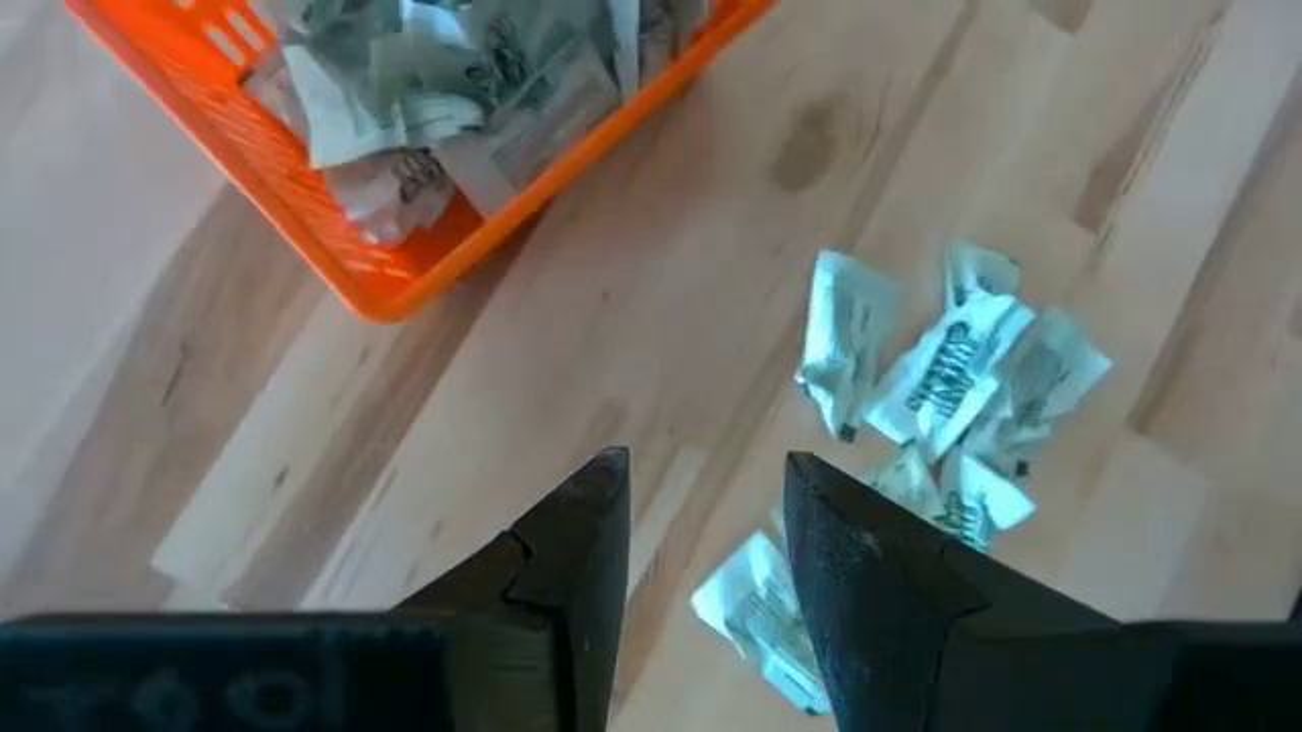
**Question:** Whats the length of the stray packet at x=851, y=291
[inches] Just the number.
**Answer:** 2.2

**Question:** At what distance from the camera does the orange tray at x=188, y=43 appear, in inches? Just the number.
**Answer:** 6.8

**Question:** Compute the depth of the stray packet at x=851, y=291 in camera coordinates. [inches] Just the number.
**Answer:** 8.8

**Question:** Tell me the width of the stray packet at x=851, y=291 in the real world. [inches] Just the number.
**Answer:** 1.0

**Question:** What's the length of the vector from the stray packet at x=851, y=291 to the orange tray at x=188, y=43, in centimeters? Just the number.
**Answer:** 20.6

